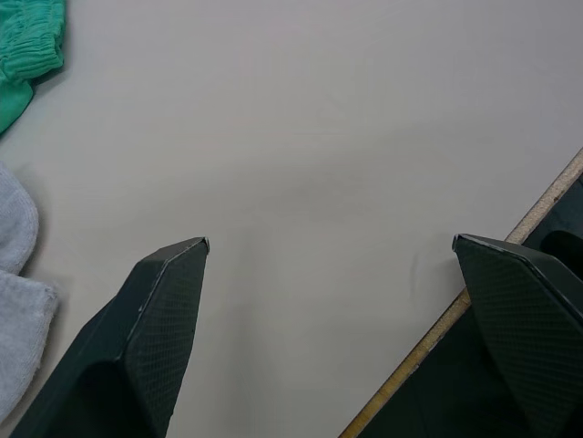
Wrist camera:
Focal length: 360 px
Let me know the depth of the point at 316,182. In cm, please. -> The point at 316,182 has a depth from the camera of 13.1 cm.
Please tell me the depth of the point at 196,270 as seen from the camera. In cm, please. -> The point at 196,270 has a depth from the camera of 9.1 cm.
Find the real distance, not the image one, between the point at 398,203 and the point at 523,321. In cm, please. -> Between the point at 398,203 and the point at 523,321, the distance is 5.5 cm.
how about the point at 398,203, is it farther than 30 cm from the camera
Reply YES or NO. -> NO
